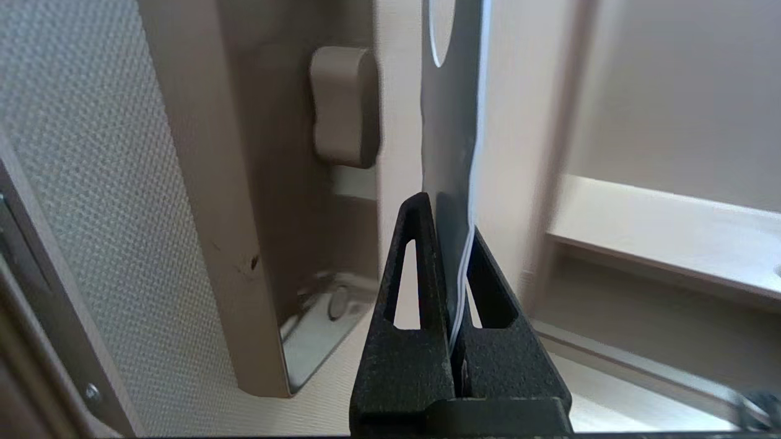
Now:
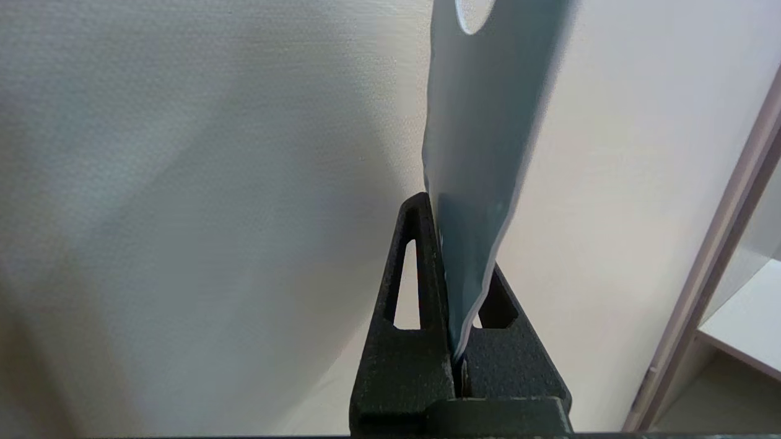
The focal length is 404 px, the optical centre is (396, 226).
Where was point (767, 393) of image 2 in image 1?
[594, 273]
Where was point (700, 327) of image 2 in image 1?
[551, 231]
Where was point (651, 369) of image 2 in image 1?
[524, 271]
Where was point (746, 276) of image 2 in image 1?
[570, 188]
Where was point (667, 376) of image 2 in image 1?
[536, 273]
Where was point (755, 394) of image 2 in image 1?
[588, 276]
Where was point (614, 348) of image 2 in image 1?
[507, 246]
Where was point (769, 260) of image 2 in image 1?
[580, 176]
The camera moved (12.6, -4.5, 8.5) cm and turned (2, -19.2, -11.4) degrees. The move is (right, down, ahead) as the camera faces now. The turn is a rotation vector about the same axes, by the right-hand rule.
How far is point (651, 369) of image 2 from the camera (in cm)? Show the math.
In image 1: (524, 271)
Lens distortion: small
Without the rotation = (524, 271) rotated by (-2, 19.2, 11.4) degrees = (682, 339)
Parallax in x = 682 - 651 = 31 px
Pixels from centre = 682 - 396 = 286 px
Depth = (focal length × move right - pixels from centre × move ahead) / parallax = (404 × 12.6 - 286 × 8.5) / 31 = (5090.4 - 2431) / 31 = 2659.4 / 31 = 85.8 cm
